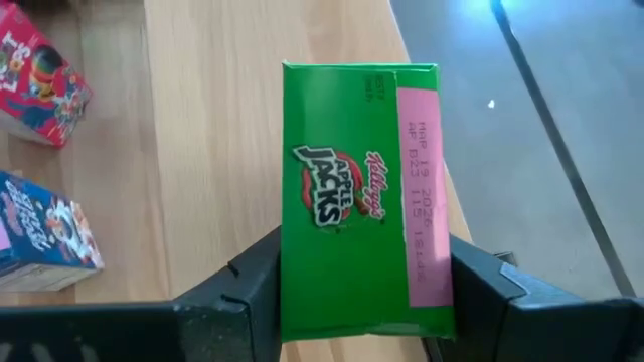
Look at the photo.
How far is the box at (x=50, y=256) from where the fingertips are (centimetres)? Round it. Around 25 centimetres, I'd say.
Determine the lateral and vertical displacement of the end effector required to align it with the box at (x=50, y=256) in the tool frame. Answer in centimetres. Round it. Move the gripper 21 centimetres to the left and 8 centimetres down.
